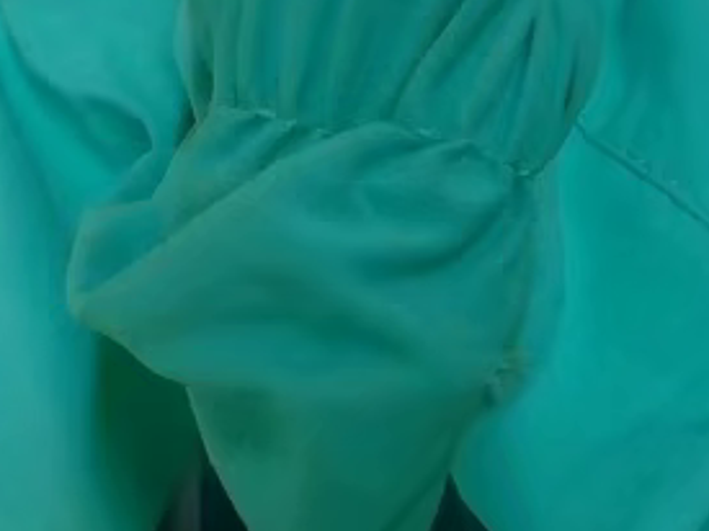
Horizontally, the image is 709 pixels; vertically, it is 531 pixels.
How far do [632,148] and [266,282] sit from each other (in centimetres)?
5.9

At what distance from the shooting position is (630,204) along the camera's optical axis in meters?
0.109

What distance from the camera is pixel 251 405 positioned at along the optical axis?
63mm

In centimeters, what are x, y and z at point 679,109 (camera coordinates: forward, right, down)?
(11.2, 3.3, -1.6)

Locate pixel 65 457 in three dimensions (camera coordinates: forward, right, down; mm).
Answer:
(97, -28, 19)

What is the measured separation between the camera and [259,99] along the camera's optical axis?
6.9cm

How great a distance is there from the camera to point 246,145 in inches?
2.69

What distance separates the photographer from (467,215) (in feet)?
0.213

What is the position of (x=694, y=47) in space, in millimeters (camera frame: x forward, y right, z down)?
(113, 35, -22)

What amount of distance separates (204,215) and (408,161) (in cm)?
1.3

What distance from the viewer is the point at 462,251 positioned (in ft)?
0.214

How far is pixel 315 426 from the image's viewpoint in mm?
62

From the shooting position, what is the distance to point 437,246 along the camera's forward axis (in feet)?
0.209

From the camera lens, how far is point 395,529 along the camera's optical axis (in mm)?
64
